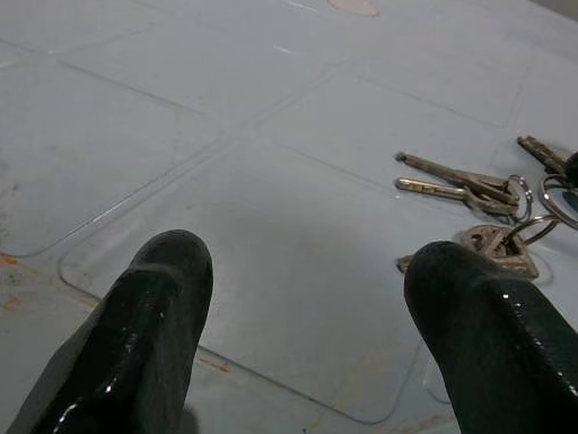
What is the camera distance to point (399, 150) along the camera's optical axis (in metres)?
0.227

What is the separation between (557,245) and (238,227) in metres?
0.136

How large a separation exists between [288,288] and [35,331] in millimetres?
72

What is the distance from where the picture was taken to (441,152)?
236 millimetres

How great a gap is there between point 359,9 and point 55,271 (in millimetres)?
369

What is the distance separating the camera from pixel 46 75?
0.209 meters

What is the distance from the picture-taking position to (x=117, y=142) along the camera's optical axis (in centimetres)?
18.2

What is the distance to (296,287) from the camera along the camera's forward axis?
0.146m

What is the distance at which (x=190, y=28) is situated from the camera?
11.34 inches

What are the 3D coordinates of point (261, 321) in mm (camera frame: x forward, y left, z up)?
(133, 8, -30)

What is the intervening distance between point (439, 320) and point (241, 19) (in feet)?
0.941

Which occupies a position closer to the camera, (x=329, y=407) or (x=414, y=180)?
(x=329, y=407)

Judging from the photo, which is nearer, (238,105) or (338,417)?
(338,417)

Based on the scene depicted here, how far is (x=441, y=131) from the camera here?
0.253 metres

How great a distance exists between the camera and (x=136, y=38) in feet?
0.852

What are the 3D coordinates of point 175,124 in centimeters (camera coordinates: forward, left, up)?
(20.1, 5.0, 4.1)

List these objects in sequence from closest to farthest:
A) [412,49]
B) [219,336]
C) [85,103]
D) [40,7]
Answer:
[219,336], [85,103], [40,7], [412,49]

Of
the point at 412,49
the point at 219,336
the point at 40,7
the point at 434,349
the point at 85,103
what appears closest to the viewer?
the point at 434,349

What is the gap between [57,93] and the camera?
0.199 meters

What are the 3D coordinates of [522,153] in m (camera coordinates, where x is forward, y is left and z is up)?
(0.254, -0.128, 0.035)

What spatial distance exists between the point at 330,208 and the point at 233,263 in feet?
0.167

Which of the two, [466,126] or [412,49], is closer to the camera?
[466,126]

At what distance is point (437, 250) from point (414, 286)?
1.1cm
